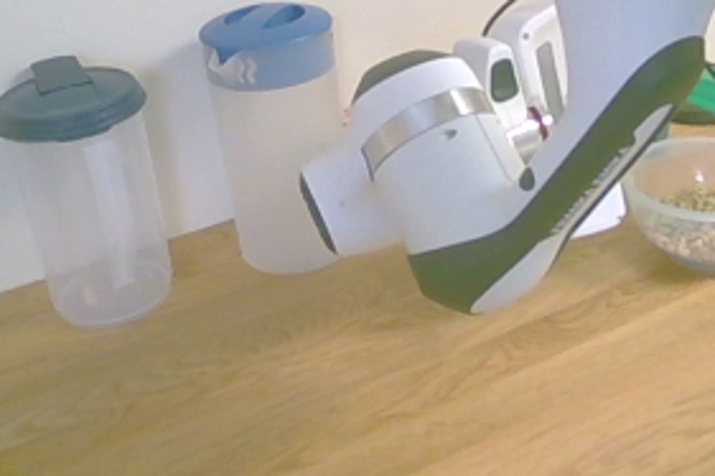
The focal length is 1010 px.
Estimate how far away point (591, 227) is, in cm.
84.3
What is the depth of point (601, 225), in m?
0.85
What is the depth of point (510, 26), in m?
0.79
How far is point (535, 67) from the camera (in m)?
0.80
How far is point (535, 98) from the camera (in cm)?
78.8
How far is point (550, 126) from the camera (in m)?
0.81
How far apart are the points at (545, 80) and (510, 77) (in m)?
0.05
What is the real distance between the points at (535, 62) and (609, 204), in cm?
14.5
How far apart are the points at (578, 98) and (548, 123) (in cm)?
26.1
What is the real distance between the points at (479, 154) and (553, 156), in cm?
8.4
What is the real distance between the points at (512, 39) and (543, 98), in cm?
5.9
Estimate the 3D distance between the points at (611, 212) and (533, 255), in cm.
24.2
